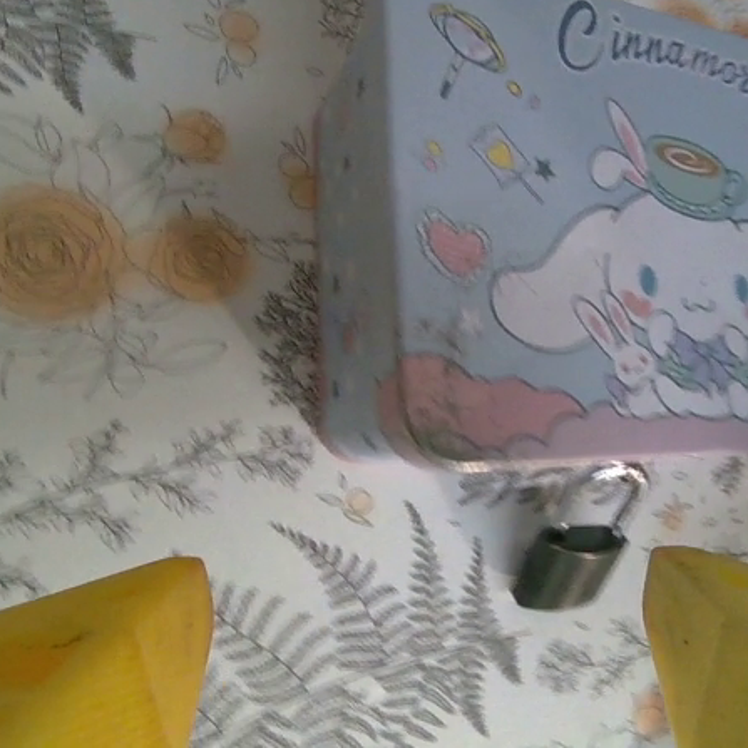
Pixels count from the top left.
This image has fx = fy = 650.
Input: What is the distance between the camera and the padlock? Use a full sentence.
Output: The camera sees the padlock at a depth of 204 mm.
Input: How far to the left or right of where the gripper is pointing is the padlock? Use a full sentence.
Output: Centering the tool tip on the padlock calls for a sideways translation of 46 mm to the right.
